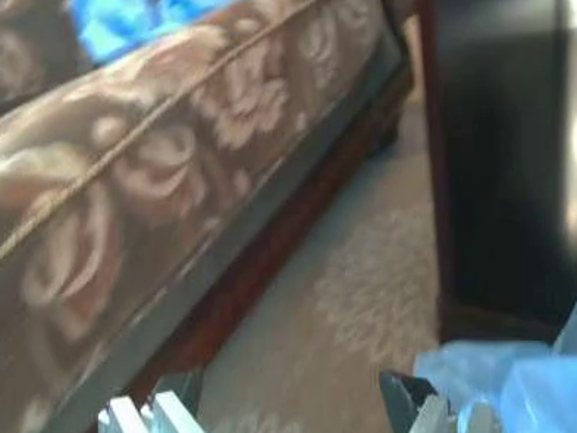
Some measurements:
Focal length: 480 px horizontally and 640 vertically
the spot at pixel (363,63) or the spot at pixel (319,402) farther away: The spot at pixel (363,63).
the spot at pixel (87,8) camera range: 1.07 m.
the spot at pixel (87,8) to the spot at pixel (458,278) straight line: 0.89 m.
deeper object, the spot at pixel (372,328) vs the spot at pixel (458,278): The spot at pixel (372,328).
spatial distance the spot at pixel (372,328) to the spot at pixel (469,188): 0.30 m.
